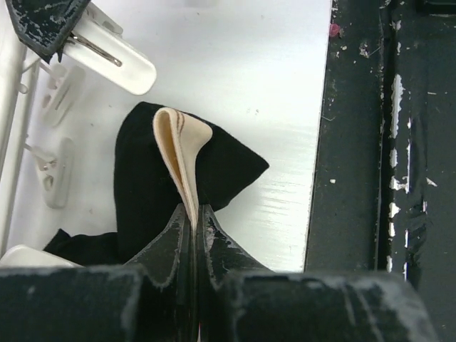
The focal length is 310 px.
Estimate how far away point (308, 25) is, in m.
0.238
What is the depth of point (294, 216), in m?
0.200
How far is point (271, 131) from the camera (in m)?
0.219
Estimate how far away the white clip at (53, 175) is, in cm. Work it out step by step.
Physical size ~ 4.5 cm
Edges: (50, 153), (58, 208)
Apparent size = sqrt((58 - 50)**2 + (208 - 153)**2) = 56 px
Depth = focal length * physical size / apparent size = 310 * 4.5 / 56 = 24.9 cm
